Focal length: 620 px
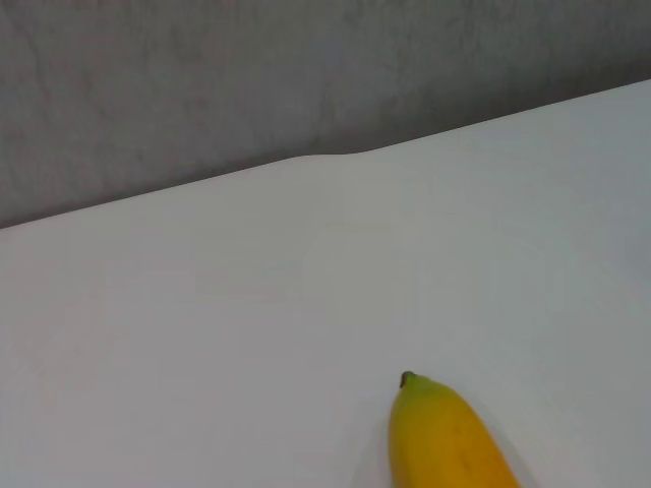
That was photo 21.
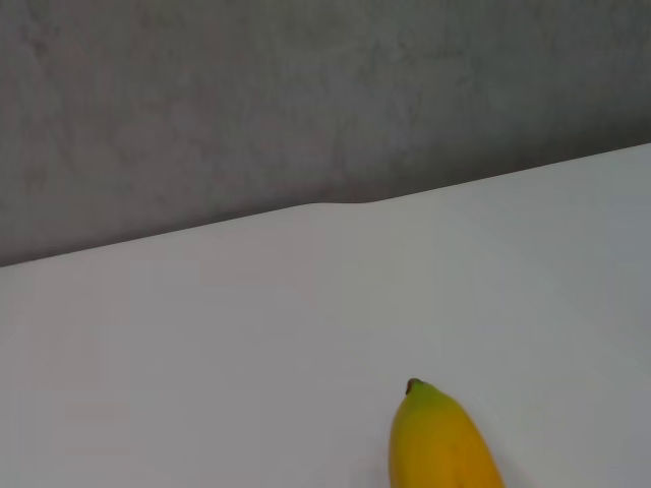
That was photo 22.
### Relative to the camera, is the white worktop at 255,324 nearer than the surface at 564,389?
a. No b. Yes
a

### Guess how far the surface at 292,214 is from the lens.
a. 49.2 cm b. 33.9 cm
a

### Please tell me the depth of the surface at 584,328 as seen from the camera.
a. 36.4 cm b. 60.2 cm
a

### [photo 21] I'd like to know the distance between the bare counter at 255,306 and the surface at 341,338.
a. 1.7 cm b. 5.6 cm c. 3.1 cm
b

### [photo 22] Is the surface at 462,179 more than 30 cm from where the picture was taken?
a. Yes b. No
a

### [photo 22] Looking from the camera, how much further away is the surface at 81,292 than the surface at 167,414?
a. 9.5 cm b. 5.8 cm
a

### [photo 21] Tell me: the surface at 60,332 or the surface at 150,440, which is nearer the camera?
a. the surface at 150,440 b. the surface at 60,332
a

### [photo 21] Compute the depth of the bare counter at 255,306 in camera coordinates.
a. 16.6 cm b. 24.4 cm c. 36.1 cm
c

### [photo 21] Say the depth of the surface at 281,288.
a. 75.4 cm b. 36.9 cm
b

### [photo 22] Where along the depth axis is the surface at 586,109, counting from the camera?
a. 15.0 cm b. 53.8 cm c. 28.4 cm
b

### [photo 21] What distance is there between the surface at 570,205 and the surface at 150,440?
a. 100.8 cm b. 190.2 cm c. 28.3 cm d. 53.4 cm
c

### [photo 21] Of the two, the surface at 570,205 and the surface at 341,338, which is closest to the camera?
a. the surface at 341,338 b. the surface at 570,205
a

